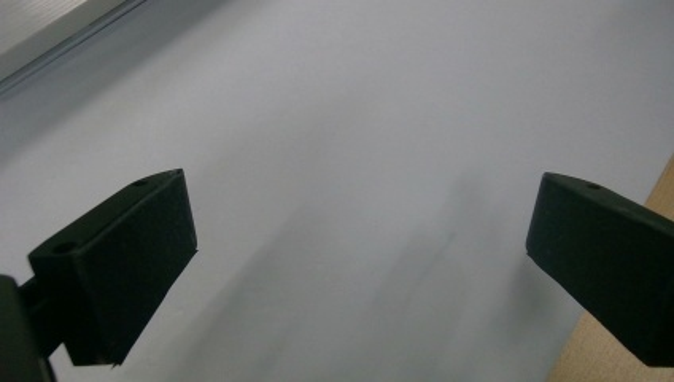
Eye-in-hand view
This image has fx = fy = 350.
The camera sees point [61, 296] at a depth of 2.3 inches.
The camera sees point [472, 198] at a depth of 5.0 inches.
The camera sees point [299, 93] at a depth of 6.2 inches.
